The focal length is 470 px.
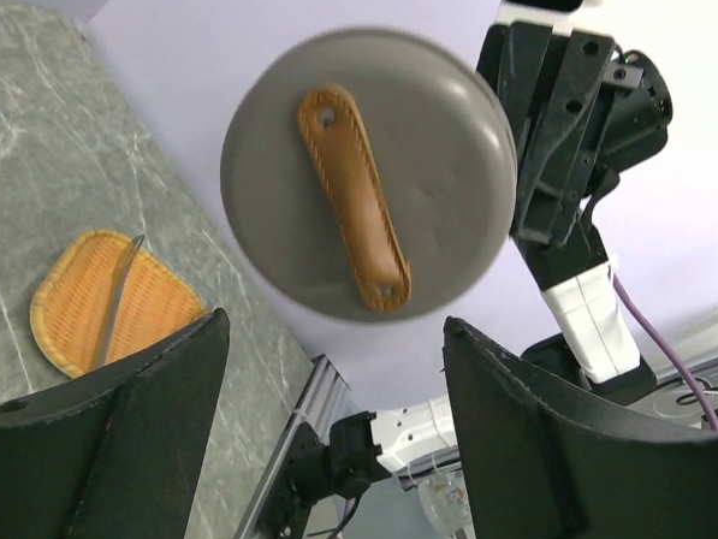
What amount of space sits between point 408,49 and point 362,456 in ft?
1.708

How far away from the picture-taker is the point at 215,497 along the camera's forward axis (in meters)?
0.522

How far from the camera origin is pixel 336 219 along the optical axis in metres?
0.161

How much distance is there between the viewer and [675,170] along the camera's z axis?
27.72 inches

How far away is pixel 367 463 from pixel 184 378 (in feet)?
1.657

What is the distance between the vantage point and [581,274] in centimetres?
37.7

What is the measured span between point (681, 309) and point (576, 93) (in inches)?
28.43

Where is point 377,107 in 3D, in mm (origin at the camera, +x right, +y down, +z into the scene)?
(6, -50, 145)

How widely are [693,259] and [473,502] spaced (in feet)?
2.667

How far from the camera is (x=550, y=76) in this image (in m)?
0.227

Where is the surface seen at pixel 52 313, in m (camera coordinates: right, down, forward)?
(-0.289, 0.041, 0.437)

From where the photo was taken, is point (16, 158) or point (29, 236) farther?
point (16, 158)

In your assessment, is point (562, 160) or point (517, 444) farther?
point (562, 160)

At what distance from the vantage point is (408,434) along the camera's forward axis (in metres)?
0.572

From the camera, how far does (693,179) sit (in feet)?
2.314

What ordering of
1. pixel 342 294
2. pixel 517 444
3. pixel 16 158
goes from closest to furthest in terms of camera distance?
pixel 517 444
pixel 342 294
pixel 16 158

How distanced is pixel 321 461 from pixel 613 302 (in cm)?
40.9

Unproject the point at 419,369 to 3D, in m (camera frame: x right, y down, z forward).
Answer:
(0.114, 0.191, 0.898)

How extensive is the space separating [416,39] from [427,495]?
3.143 ft

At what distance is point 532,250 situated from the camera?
0.360m

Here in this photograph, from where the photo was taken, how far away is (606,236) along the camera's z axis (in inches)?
29.64

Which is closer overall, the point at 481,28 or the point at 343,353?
the point at 481,28

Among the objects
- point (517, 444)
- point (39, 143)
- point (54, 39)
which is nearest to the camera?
point (517, 444)
